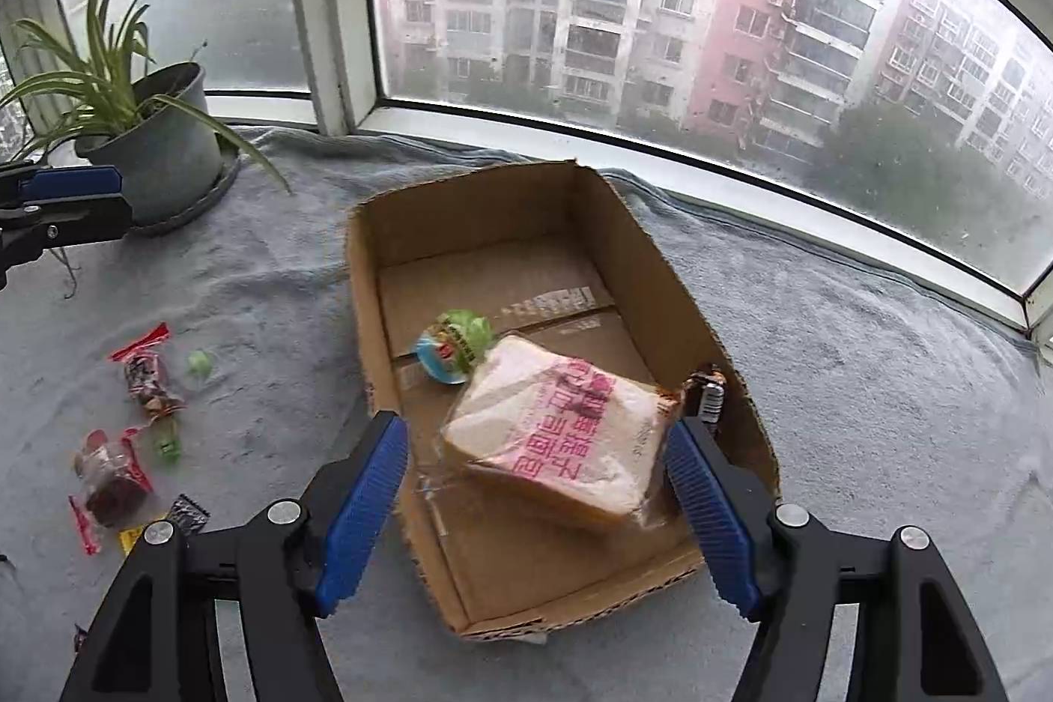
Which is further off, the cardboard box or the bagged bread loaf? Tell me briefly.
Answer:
I think the cardboard box.
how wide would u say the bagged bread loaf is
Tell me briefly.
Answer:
10.1 cm wide.
